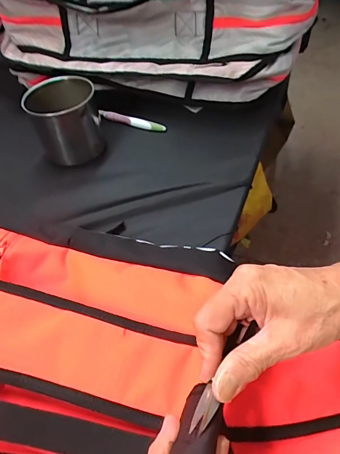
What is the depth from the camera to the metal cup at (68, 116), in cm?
52.5
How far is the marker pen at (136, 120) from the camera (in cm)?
57.9
